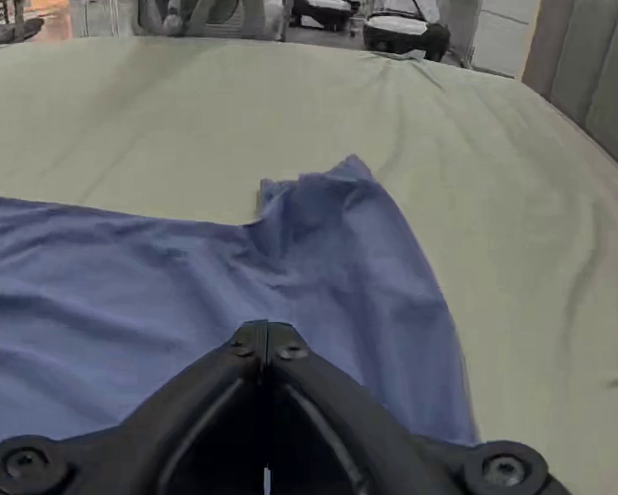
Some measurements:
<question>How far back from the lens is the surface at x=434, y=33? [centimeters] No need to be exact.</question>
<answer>222</answer>
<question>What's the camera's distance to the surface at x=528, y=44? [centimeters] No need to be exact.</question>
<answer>79</answer>
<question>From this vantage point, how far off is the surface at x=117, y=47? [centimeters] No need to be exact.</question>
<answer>69</answer>
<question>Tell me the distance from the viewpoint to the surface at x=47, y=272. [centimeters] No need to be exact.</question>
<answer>23</answer>
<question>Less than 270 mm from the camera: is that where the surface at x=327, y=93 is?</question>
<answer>no</answer>
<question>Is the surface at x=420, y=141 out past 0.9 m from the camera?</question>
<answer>no</answer>
